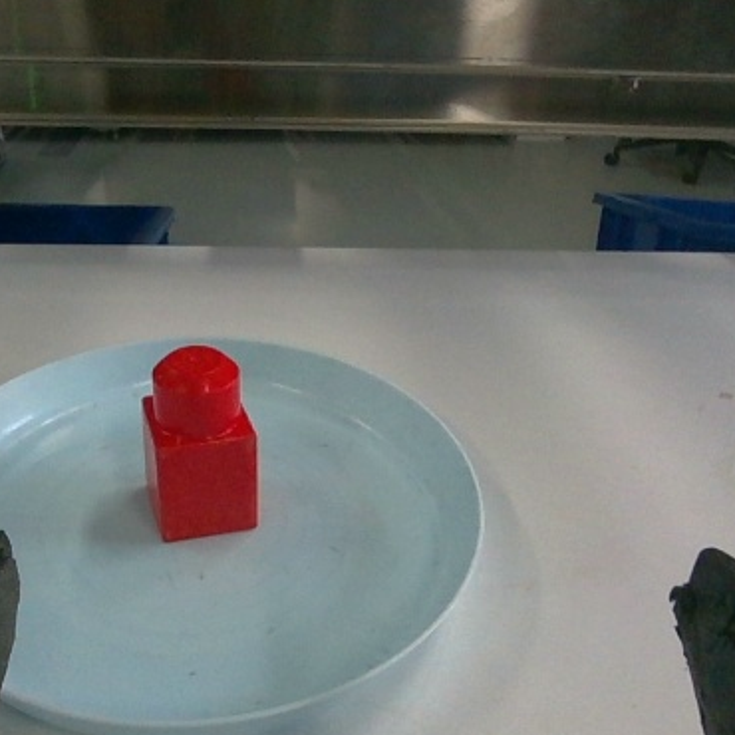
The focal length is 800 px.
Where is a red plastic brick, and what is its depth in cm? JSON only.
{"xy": [201, 447], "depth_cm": 24.1}
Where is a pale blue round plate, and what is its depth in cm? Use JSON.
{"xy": [386, 569], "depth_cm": 25.3}
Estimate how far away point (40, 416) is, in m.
0.31
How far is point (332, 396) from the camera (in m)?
0.32
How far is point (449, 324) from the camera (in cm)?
41.6
